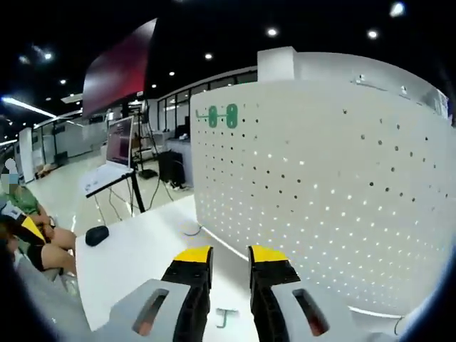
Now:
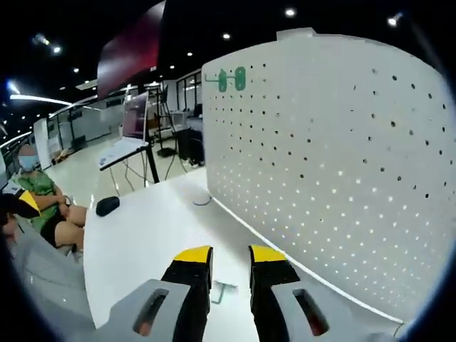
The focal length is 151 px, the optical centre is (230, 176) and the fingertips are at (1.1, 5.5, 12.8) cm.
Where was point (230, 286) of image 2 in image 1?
[231, 311]
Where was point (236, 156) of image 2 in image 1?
[227, 191]
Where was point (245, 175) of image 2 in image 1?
[237, 209]
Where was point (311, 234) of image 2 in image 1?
[302, 259]
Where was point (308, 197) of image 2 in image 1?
[297, 229]
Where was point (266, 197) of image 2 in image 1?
[257, 229]
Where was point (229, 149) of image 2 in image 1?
[219, 184]
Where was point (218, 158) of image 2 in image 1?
[208, 192]
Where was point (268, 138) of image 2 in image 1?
[259, 176]
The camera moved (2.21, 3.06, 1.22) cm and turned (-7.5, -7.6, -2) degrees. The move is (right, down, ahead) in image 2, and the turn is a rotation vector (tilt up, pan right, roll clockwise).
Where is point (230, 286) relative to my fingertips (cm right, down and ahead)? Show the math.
In image 1: (231, 311)
Lens distortion: too large to triangulate
Depth ≈ 21.3 cm
Right of the camera ≈ 0.0 cm
Down from the camera ≈ 19.4 cm
From the fingertips = (right, down, depth) - fingertips = (0.0, 19.4, 21.3) - (1.1, 5.5, 12.8) = (-1.1, 13.9, 8.5) cm
Between the fingers? no
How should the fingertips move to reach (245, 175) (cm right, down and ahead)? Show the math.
In image 1: (237, 209)
Lens distortion: small
With the camera's turn undone = (237, 209) rotated by (7.5, 7.6, 2) degrees = (256, 190)
Parallax in y = 190 - 175 = 15 px
Pixels from centre = 190 - 176 = 14 px
Depth = (focal length · move down - pixels from centre · move ahead) / parallax = (151 · 3.06 - 14 · 1.22) / 15 = (462.06 - 17.08) / 15 = 444.98 / 15 = 29.7 cm
Right of the camera = (x - centre x) · depth / focal length = (245 - 230) · 29.7 / 151 = 3.0 cm
Down from the camera = (y - centre y) · depth / focal length = (175 - 176) · 29.7 / 151 = -0.2 cm
From the fingertips = (right, down, depth) - fingertips = (3.0, -0.2, 29.7) - (1.1, 5.5, 12.8) = (1.9, -5.7, 16.9) cm
Between the fingers? no
